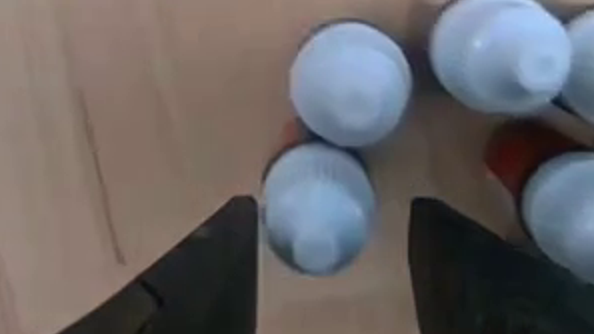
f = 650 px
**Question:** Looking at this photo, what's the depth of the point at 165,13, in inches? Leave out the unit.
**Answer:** 4.8

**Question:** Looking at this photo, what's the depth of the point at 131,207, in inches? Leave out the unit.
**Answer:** 5.3

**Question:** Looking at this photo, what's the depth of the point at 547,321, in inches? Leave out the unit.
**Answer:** 2.6

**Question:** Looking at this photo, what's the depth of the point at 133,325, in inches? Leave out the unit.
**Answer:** 2.5

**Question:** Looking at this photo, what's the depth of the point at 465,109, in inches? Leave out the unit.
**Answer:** 4.9

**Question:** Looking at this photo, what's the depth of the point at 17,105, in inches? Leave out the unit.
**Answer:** 5.1

